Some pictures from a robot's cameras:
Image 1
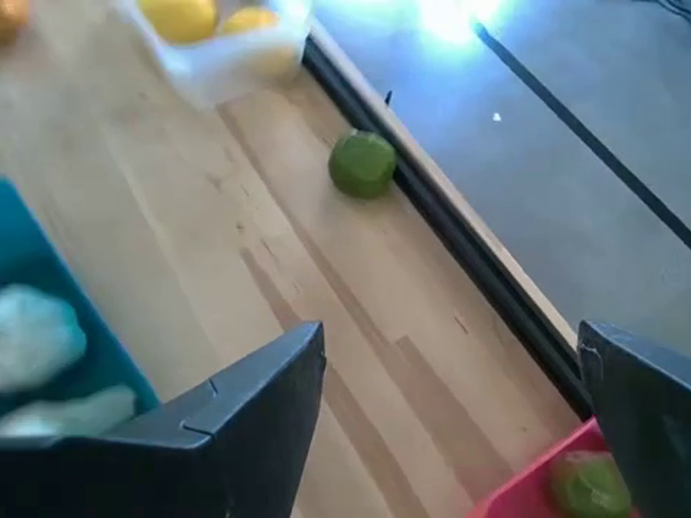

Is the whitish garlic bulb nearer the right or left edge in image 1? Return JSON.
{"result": "left"}

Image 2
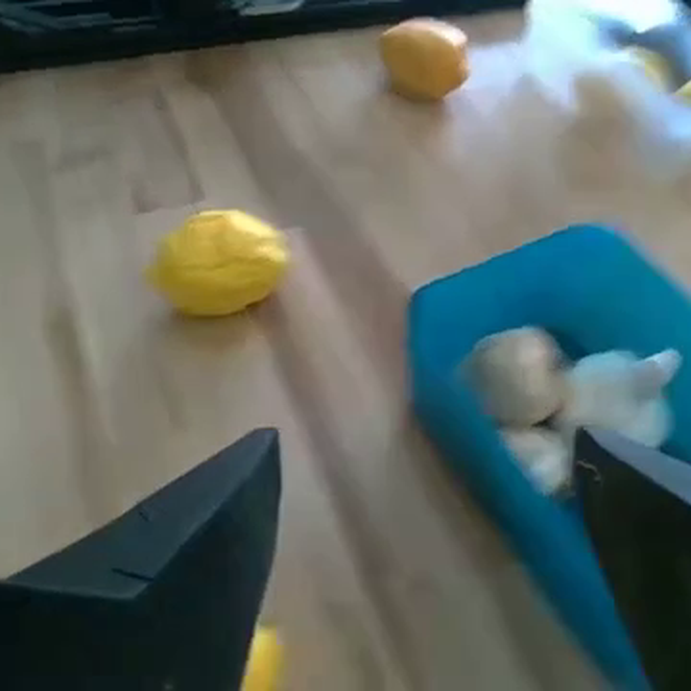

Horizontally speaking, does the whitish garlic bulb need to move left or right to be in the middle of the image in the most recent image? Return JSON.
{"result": "left"}

